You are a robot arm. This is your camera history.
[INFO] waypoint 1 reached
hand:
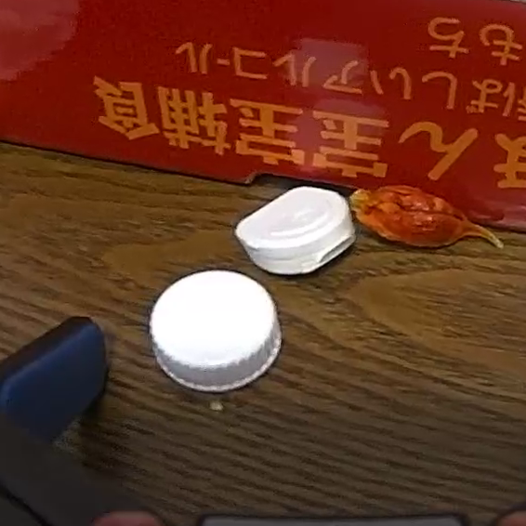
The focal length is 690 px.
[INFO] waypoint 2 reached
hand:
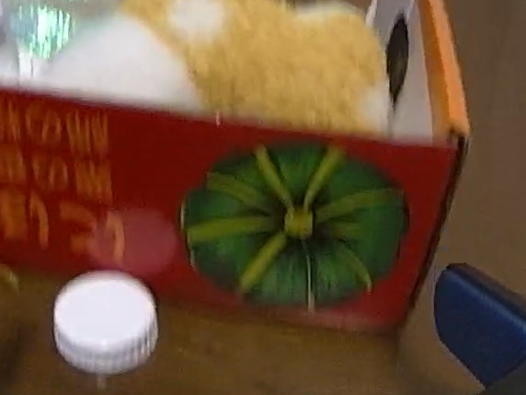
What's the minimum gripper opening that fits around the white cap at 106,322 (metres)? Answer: 0.030
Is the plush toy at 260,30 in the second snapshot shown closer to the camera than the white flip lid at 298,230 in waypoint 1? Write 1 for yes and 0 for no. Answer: 0
